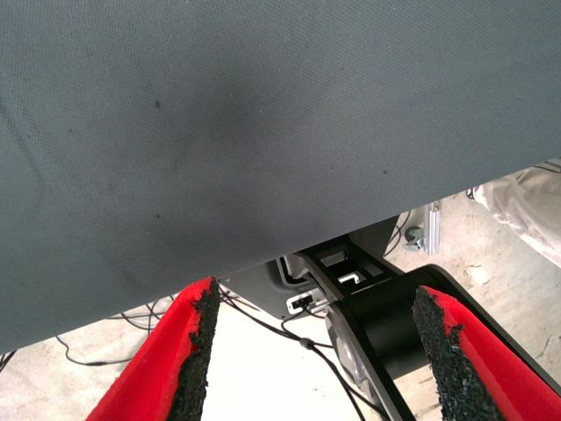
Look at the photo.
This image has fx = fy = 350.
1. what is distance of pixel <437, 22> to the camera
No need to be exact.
Close to 15 cm.
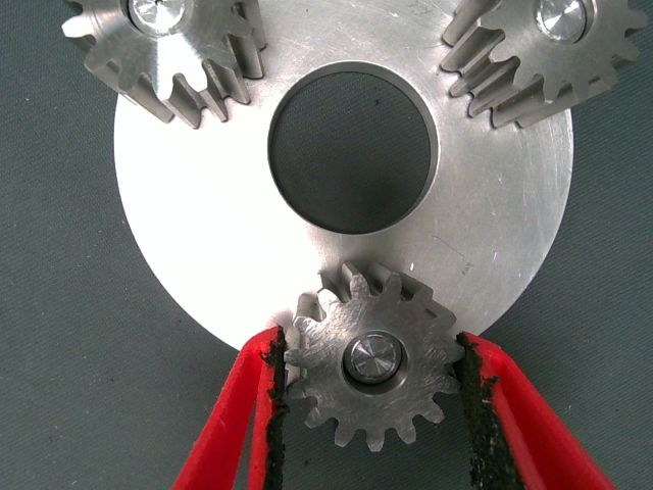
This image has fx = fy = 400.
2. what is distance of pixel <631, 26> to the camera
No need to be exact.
Close to 9 cm.
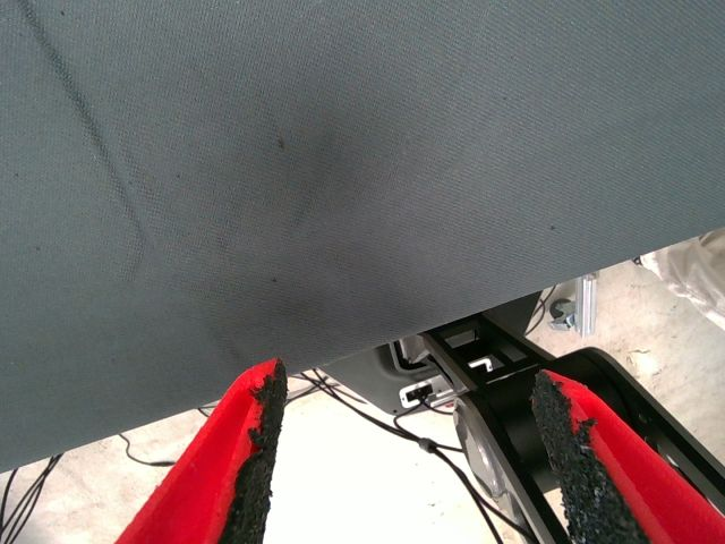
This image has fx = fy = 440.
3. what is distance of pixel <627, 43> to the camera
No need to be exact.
Close to 15 cm.
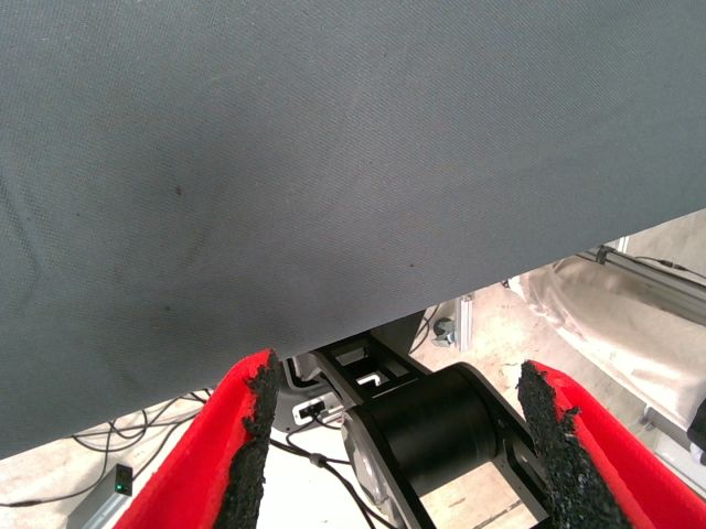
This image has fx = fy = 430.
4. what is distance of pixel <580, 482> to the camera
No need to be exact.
Close to 7 cm.
